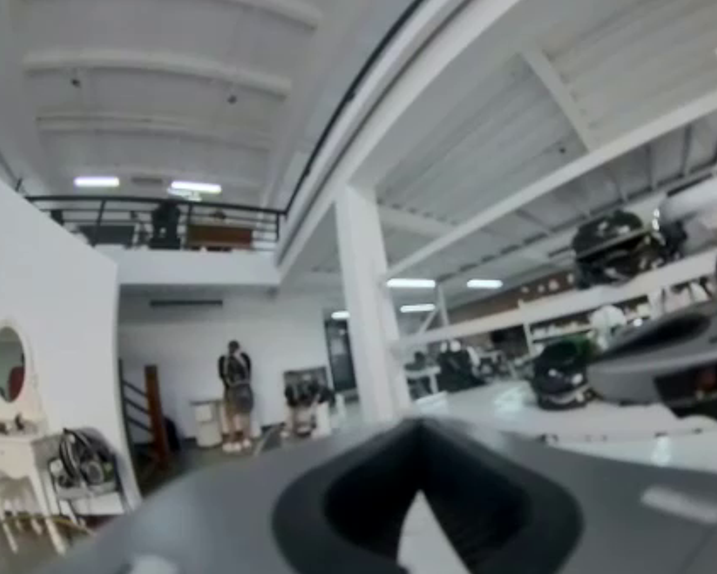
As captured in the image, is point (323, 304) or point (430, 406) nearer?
point (430, 406)

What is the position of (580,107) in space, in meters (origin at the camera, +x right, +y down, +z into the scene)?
(1.594, -1.414, 1.242)

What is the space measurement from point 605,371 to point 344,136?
2040mm

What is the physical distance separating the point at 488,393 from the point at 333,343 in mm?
4343

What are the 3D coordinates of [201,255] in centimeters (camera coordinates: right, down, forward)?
(-217.4, -43.1, 338.0)

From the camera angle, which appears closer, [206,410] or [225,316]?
[206,410]

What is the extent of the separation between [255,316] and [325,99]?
3932mm

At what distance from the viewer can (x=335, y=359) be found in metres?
5.354

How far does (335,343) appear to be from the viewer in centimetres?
543.6

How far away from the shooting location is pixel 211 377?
3.998 meters

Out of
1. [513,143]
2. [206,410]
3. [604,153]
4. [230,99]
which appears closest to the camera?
[604,153]

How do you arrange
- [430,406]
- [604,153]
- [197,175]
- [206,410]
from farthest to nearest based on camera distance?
1. [197,175]
2. [206,410]
3. [430,406]
4. [604,153]

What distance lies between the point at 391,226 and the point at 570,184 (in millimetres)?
2127

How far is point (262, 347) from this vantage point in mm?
4579

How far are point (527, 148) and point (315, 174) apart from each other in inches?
76.65

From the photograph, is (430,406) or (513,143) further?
(513,143)

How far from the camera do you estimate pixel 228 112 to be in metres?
4.534

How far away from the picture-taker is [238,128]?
195.37 inches

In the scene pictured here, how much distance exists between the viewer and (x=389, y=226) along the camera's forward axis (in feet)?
8.953

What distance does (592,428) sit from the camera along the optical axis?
1.745ft

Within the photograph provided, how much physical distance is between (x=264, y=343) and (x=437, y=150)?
418.7 centimetres

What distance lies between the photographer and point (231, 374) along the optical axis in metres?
3.678

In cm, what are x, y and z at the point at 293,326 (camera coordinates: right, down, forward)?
(-127.8, 76.6, 498.1)
